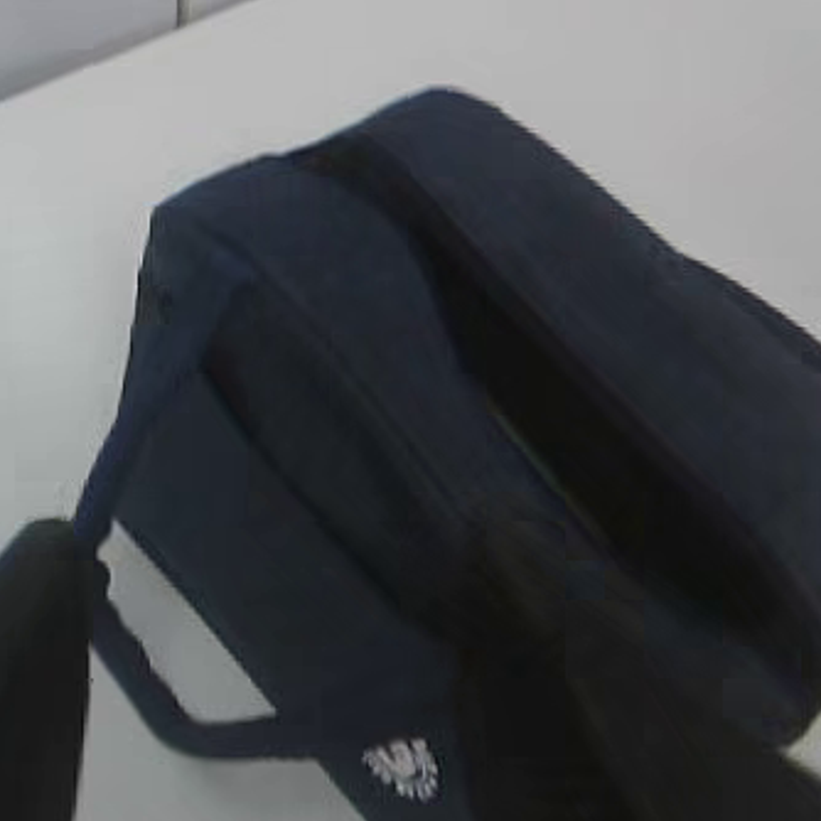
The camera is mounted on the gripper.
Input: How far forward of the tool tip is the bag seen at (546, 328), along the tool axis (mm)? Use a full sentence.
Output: For the fingertips to be even with the bag seen at (546, 328), the arm must advance 211 millimeters.
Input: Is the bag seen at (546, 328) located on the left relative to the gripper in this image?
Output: no
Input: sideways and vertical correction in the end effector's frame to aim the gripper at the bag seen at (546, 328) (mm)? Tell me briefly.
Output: Shift 79 millimeters right and 60 millimeters down.
